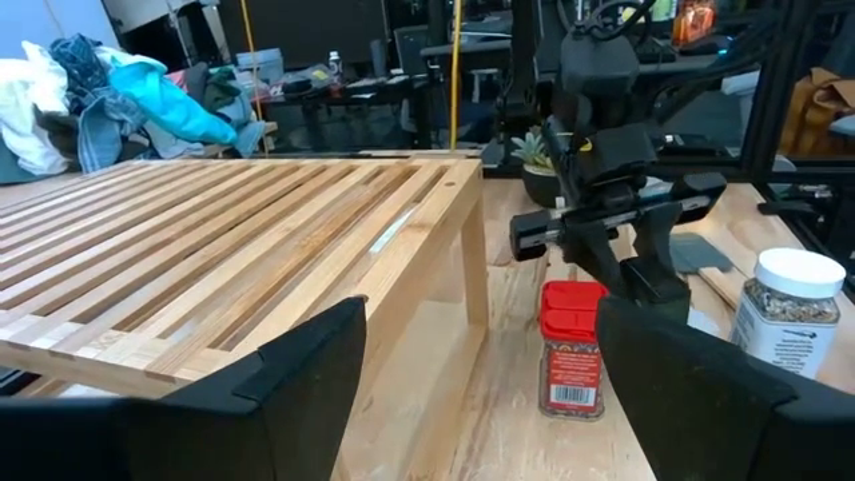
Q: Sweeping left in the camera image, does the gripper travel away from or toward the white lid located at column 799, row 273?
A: Away from
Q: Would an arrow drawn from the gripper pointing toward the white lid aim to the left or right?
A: Right
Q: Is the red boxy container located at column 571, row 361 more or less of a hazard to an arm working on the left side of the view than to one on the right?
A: Less
